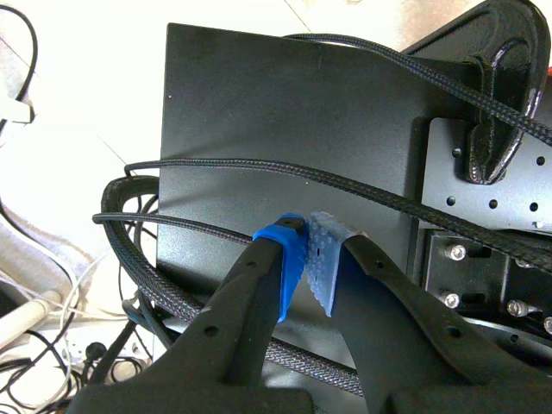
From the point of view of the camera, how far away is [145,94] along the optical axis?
760 mm

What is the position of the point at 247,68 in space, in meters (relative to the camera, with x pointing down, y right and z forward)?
(-0.083, -0.018, 0.193)

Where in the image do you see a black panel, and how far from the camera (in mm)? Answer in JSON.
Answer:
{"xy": [276, 113], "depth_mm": 198}

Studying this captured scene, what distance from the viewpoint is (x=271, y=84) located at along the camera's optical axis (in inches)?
7.71

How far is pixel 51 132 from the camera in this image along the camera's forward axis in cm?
75.4

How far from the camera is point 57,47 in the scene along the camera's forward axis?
73.0 centimetres

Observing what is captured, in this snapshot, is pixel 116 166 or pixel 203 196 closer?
pixel 203 196

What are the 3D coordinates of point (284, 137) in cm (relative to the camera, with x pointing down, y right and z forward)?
(-4.5, 0.3, 20.0)

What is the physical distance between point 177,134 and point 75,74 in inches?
28.36

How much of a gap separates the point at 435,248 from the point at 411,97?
9.1cm

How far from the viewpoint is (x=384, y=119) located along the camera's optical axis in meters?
0.204

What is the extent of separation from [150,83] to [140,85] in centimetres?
2.4

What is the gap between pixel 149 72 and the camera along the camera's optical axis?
0.754 meters

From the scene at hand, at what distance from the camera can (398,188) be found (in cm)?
21.1

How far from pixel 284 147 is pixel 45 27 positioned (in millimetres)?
812

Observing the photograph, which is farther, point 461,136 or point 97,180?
point 97,180

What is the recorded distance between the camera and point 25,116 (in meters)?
0.739
